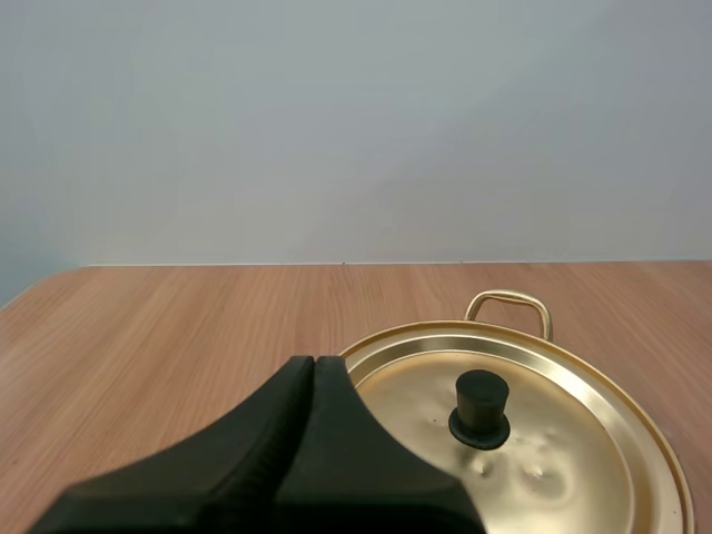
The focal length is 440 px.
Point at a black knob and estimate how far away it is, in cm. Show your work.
Location: (481, 406)
Edge pixels: (479, 369), (479, 448)
Size in the image = 448 - 369 = 79 px
Real size ≈ 3.4 cm
Depth = focal length · real size / size in the image = 440 · 3.4 / 79 = 18.9 cm
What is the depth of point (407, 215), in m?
0.480
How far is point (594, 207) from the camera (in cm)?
47.9
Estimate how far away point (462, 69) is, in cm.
41.1
